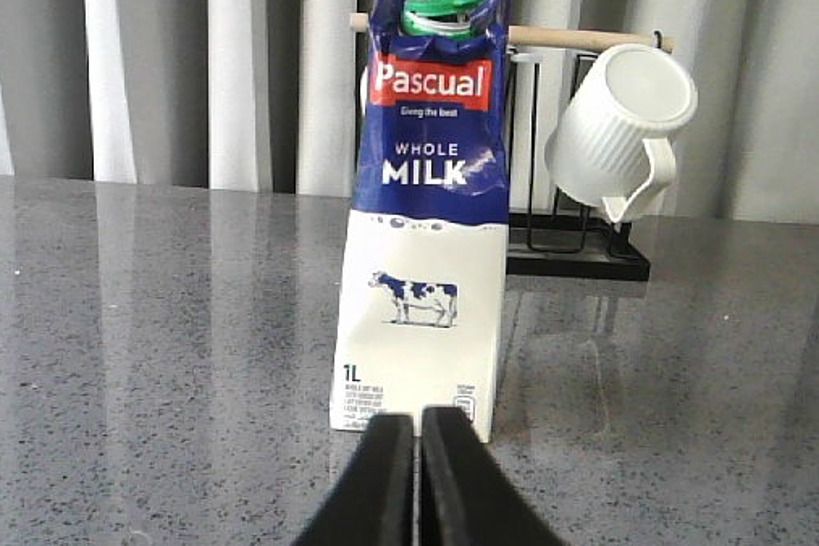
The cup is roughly 0.084 m across.
